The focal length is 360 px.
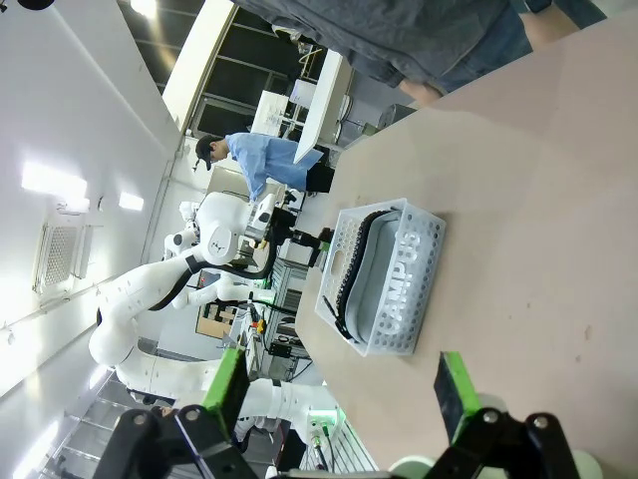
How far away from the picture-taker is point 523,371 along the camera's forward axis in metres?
0.280

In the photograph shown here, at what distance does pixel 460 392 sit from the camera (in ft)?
0.340

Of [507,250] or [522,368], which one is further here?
[507,250]

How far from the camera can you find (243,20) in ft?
17.023

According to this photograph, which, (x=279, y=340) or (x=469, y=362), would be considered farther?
(x=279, y=340)

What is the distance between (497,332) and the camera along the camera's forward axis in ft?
1.077

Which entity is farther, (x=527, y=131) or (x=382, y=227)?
(x=382, y=227)

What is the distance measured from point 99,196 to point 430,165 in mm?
3564

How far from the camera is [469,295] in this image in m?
0.390

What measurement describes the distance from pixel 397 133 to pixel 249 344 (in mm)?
2279

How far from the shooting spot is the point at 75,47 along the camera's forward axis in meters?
1.804

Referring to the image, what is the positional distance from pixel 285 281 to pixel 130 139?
257.6cm

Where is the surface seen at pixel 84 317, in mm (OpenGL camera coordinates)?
(-2615, -770, -3372)

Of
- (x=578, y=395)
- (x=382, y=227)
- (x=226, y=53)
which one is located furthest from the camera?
(x=226, y=53)

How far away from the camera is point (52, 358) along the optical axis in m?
2.707

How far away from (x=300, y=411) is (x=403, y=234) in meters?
0.693

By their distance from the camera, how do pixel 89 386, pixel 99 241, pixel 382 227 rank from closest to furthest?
pixel 382 227 → pixel 99 241 → pixel 89 386

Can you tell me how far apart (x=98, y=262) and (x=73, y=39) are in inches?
99.45

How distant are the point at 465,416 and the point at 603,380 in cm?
20.2

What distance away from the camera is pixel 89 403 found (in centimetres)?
362.7

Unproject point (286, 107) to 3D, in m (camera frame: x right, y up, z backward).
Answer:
(-0.421, 1.816, -4.392)

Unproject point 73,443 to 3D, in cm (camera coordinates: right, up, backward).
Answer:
(-274.0, -217.0, -292.3)

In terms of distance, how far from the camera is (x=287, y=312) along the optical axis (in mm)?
2357
